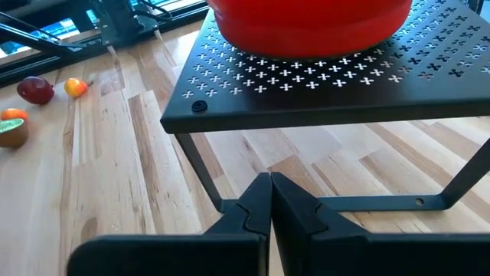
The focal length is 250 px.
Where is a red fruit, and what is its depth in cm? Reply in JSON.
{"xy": [34, 88], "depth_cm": 41.9}
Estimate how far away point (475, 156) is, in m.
0.18
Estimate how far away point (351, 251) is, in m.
0.04
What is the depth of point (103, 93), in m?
0.44
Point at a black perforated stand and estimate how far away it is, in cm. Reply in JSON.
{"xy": [417, 77], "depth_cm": 14.1}
